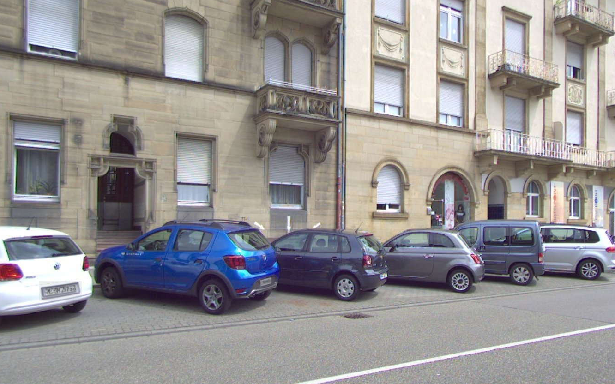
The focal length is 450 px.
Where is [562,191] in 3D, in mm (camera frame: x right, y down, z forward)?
(13511, -14, 23857)

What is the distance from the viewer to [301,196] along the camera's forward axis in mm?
16265

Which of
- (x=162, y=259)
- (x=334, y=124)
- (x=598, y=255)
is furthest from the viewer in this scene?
(x=334, y=124)

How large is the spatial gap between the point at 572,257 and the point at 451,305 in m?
7.47

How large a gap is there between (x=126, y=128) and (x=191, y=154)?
2010 millimetres

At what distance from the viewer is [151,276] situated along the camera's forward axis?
8.77m

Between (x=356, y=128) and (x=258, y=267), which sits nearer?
(x=258, y=267)

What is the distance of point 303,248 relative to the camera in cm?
1015

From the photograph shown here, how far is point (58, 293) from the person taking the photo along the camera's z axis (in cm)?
713

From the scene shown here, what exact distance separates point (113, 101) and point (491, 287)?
11382 millimetres

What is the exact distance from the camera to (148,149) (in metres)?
13.6

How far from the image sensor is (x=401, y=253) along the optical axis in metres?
11.7

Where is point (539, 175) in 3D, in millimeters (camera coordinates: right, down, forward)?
(11744, -811, 22854)

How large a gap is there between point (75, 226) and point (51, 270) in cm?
588

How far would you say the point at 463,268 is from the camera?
36.6 ft

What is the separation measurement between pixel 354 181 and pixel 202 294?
9.94 metres

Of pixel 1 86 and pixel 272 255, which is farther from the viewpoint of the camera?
pixel 1 86

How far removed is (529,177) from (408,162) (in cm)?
832

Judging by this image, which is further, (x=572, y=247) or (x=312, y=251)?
(x=572, y=247)

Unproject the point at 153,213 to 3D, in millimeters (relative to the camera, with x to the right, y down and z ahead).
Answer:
(-4558, 613, 13539)

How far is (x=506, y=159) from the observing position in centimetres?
2169

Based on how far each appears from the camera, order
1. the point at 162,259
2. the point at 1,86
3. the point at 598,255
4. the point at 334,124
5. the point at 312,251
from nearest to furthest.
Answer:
1. the point at 162,259
2. the point at 312,251
3. the point at 1,86
4. the point at 598,255
5. the point at 334,124

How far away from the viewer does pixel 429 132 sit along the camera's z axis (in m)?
19.2
